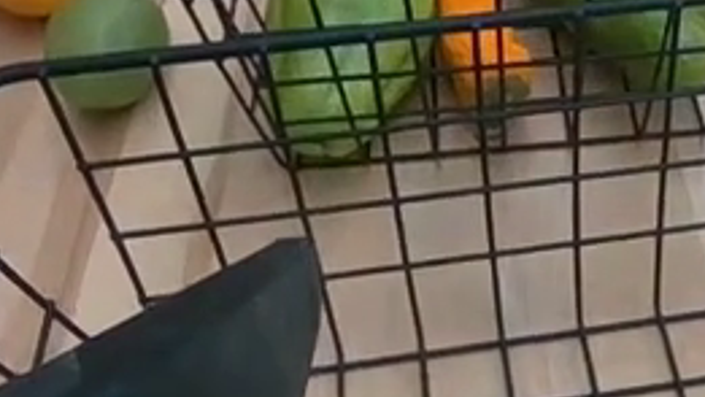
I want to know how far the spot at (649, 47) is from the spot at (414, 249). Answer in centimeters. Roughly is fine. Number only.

12

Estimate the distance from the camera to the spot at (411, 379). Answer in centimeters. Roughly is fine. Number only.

31

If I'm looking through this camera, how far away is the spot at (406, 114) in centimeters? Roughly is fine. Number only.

37

